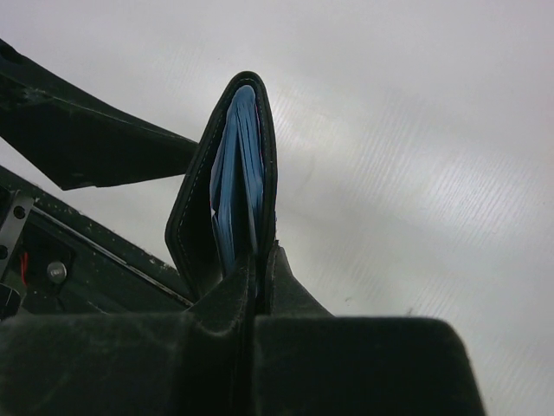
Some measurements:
depth reading for the surface at (302, 121) ... 36.1 centimetres
foreground pick, the surface at (472, 351) vs the surface at (138, 61) ... The surface at (472, 351)
nearest pick (the surface at (116, 260), the surface at (506, 373)) ... The surface at (506, 373)
